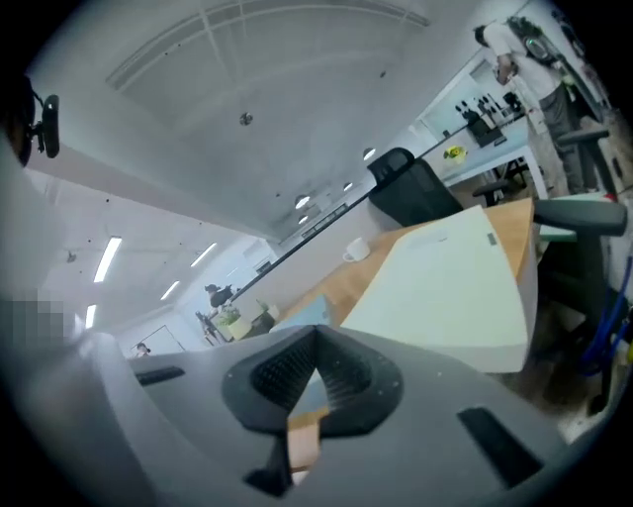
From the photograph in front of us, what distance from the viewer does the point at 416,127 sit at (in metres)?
3.465

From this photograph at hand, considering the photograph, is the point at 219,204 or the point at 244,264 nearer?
the point at 219,204

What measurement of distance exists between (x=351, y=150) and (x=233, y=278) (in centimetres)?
633.4

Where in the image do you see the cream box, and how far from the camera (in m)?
(446, 288), 0.145 m

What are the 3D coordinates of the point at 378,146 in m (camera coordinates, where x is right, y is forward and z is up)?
(2.315, 4.713, 3.921)

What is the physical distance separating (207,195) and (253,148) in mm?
1713

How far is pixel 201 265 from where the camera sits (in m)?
4.519

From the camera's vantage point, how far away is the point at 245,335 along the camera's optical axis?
1.948 feet

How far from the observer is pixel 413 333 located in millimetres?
138

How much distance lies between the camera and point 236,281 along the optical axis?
197.78 inches

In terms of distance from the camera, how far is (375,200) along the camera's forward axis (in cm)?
83.2

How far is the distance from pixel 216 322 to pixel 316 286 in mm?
705

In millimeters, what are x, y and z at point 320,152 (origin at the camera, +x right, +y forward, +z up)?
(133, 4141, 3050)

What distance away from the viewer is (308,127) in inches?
119.15

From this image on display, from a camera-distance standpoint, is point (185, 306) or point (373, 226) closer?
point (373, 226)

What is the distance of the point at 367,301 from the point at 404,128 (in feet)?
19.744

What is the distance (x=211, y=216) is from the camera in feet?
6.071
